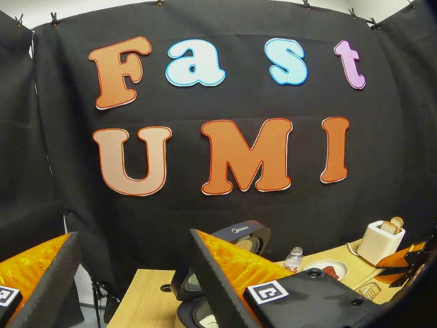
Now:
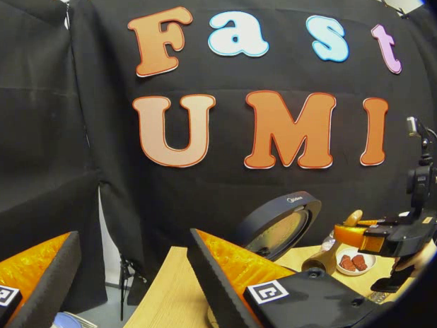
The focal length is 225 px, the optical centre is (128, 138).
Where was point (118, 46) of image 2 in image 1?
[80, 76]
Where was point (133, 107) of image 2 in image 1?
[93, 139]
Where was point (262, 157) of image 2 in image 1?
[219, 184]
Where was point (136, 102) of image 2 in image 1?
[96, 135]
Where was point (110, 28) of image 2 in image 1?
[73, 58]
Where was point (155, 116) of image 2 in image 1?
[114, 148]
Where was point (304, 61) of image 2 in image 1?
[260, 87]
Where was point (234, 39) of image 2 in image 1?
[191, 69]
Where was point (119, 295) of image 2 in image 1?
[95, 314]
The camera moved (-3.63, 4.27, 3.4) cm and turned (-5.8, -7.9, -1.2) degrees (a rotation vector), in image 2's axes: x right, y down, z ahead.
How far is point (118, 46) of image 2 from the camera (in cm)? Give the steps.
Match in image 1: (80, 76)
Lens distortion: too large to triangulate
Depth ≈ 85.1 cm
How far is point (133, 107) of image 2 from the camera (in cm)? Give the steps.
Match in image 1: (93, 139)
Lens distortion: too large to triangulate
Depth ≈ 86.4 cm
